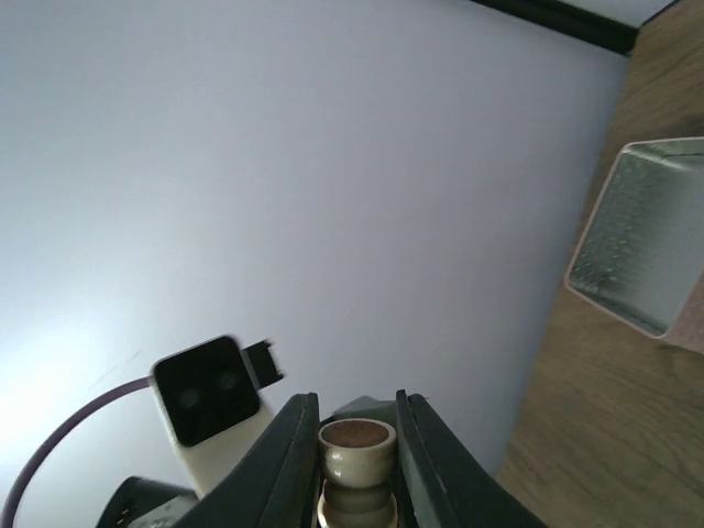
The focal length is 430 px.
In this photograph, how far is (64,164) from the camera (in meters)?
0.62

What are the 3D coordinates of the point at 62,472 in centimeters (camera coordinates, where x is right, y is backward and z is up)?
(-42.6, -62.9, -30.9)

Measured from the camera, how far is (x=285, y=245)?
0.65m

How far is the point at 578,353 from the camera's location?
520 millimetres

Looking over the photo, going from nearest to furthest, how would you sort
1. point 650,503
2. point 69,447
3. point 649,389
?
point 650,503, point 649,389, point 69,447

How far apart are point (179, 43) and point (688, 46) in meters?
0.66

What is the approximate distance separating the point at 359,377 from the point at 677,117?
20.70 inches

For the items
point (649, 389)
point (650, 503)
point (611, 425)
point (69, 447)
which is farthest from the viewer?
point (69, 447)

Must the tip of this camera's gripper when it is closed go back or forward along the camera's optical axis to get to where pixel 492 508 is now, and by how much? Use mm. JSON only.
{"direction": "back", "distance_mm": 42}

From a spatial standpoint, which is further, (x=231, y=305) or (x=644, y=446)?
(x=231, y=305)

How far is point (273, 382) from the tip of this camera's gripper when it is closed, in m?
0.13

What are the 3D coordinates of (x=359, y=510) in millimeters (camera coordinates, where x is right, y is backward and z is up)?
(2, -82, -47)

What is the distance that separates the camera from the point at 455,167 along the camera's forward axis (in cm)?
66.4

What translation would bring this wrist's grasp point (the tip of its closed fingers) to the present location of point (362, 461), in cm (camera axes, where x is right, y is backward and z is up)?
(0.1, 1.3, -0.4)

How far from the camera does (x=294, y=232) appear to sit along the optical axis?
0.65m

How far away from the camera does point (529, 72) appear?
2.181 ft

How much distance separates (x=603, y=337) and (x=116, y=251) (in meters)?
0.66

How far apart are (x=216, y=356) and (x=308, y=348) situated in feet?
1.52

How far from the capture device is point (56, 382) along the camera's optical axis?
25.15 inches

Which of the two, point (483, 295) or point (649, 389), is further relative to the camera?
point (483, 295)

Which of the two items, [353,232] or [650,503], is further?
[353,232]

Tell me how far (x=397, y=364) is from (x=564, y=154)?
422 millimetres

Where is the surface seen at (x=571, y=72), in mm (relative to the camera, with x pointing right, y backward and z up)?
(348, -668, 302)

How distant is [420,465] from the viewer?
0.218ft

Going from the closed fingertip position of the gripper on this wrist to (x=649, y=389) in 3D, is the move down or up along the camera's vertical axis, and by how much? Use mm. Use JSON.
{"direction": "down", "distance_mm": 84}

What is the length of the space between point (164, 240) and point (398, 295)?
363mm

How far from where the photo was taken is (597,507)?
16.48 inches
